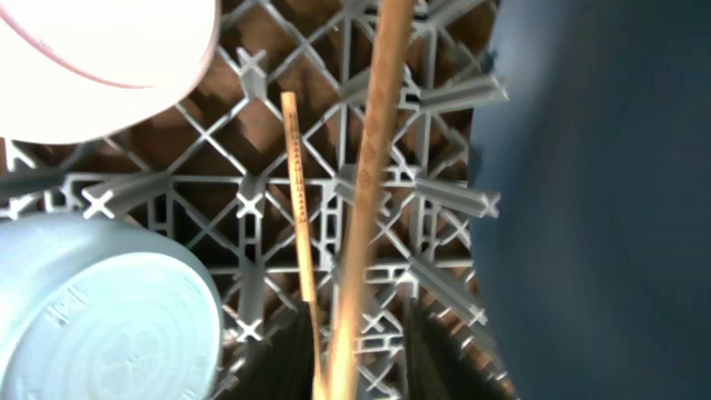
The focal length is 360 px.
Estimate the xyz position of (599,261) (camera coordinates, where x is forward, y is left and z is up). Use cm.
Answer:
(15.0, -10.3, -2.7)

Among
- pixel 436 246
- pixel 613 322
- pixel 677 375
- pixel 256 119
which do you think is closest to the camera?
pixel 677 375

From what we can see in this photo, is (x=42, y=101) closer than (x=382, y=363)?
Yes

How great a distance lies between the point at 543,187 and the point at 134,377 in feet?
0.627

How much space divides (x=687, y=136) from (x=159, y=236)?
0.675 feet

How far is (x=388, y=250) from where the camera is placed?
0.246 meters

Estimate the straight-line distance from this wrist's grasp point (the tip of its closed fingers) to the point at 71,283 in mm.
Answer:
98

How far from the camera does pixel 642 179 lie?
13.7 cm

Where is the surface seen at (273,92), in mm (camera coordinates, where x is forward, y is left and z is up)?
(217, 47, 64)

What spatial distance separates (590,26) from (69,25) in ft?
0.602

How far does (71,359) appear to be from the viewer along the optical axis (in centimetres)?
11.9

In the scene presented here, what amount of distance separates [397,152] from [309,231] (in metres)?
0.075

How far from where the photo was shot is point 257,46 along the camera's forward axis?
0.211 meters

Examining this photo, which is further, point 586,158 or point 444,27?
point 444,27

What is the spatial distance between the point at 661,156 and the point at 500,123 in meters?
0.066

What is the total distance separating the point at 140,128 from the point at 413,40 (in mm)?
172

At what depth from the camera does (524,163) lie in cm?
17.4

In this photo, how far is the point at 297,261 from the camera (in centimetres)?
23.2

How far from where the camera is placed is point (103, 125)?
137 millimetres

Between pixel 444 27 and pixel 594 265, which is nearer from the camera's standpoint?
pixel 594 265

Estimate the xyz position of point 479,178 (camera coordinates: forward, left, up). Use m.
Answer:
(0.191, -0.067, 0.011)

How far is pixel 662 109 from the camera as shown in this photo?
12.8cm

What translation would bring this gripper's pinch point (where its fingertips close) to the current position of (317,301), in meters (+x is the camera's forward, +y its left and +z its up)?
(0.138, 0.022, -0.032)

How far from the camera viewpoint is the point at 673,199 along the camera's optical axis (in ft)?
0.417

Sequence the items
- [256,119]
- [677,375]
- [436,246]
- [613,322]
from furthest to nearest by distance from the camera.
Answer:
[436,246] > [256,119] > [613,322] > [677,375]

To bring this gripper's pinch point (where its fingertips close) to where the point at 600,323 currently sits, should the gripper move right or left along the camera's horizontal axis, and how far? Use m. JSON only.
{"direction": "right", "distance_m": 0.098}

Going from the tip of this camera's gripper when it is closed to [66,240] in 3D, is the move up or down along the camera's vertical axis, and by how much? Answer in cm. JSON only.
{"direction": "up", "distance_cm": 1.9}
